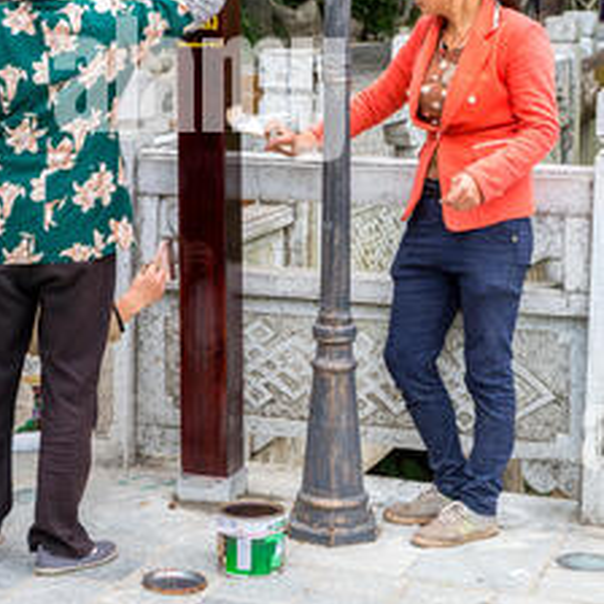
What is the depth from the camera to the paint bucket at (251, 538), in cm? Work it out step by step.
Opposite edges: (252, 499), (252, 577)
Real size across the line of sight ≈ 21.7 cm
Apparent size = 577 - 499 = 78 px
Focal length ≈ 1510 px
Distance = focal length * real size / apparent size = 1510 * 21.7 / 78 = 420.1 cm
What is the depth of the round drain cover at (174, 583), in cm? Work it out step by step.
Opposite edges: (141, 581), (207, 581)
Real size across the line of sight ≈ 18.2 cm
Apparent size = 207 - 141 = 66 px
Distance = focal length * real size / apparent size = 1510 * 18.2 / 66 = 416.4 cm
